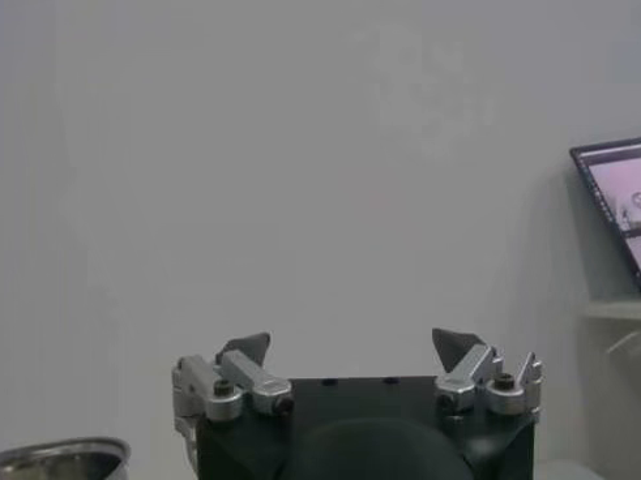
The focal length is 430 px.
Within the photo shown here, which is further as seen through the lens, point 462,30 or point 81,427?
point 462,30

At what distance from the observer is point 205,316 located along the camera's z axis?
64.6cm

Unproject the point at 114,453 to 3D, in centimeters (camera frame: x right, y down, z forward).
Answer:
(-17.1, 17.7, 35.8)

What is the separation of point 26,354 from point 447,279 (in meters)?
0.63

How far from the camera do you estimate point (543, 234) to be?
2.328 ft

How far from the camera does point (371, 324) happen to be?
2.192 ft

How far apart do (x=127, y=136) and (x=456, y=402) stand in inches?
25.57

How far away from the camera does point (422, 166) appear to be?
0.70m

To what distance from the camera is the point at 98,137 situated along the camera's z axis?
2.152ft

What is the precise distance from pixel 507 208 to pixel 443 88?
228 mm

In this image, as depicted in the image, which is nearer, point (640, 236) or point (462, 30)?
point (640, 236)

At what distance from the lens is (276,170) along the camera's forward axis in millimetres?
676

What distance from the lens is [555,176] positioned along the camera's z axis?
0.72 meters

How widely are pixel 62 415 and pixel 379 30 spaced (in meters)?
0.76

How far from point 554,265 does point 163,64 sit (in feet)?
2.33

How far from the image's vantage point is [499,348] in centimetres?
68.4

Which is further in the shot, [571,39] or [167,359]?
[571,39]

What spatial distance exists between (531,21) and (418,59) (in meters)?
0.23

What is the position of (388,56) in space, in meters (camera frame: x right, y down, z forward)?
(0.113, -0.303, 0.710)

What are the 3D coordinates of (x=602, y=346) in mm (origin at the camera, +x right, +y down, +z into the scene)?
(476, 179, 695)

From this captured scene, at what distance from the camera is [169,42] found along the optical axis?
2.221ft
